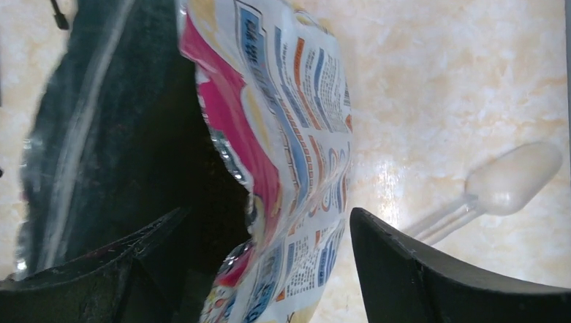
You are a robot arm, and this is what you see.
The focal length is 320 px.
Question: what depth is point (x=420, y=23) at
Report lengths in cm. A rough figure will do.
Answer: I'd estimate 41cm.

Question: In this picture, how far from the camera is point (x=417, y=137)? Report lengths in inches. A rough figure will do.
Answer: Looks like 16in.

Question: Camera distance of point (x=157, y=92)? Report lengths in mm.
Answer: 150mm, roughly.

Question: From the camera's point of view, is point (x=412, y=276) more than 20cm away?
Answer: No.

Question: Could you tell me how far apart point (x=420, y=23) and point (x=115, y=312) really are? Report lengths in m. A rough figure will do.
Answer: They're about 0.46m apart.

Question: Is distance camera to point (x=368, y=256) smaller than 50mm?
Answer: No.

